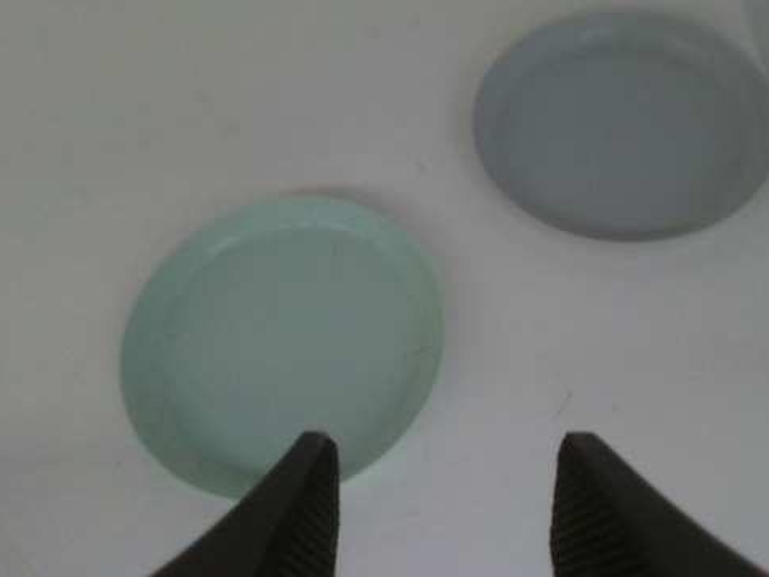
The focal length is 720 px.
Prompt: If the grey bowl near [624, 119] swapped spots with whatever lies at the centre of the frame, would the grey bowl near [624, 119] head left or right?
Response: left

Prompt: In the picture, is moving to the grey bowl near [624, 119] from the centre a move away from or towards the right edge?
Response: towards

